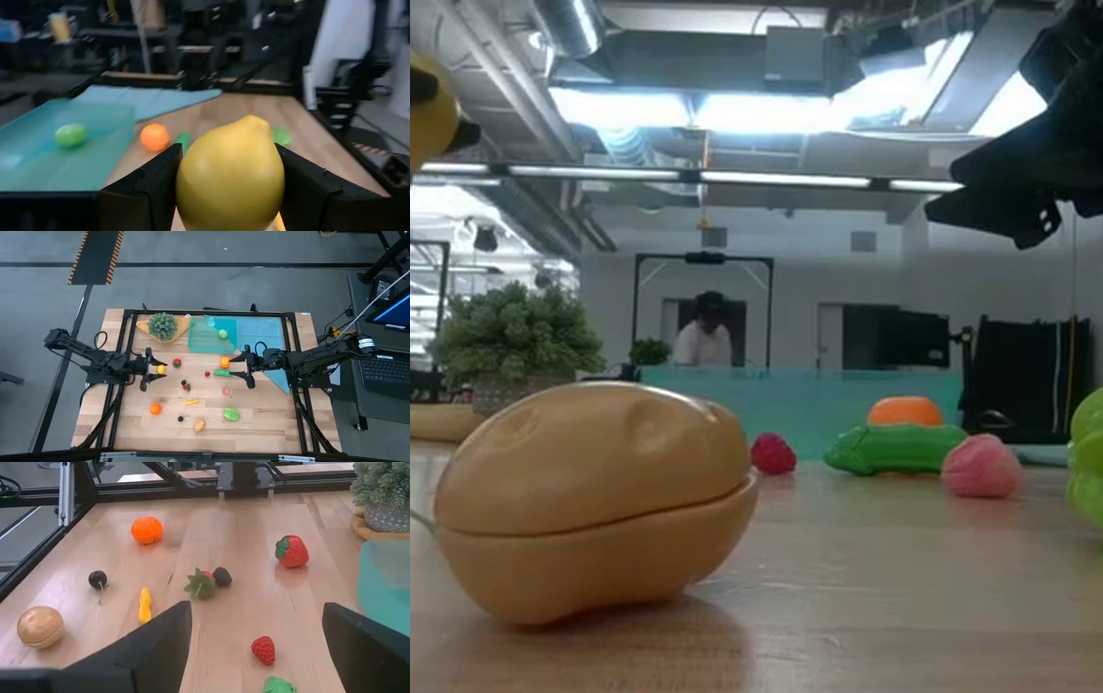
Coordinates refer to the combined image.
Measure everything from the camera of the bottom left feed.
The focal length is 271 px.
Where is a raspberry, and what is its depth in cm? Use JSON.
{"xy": [263, 649], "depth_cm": 26.7}
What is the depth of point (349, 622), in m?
0.087
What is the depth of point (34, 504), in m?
0.623
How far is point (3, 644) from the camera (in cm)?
31.0
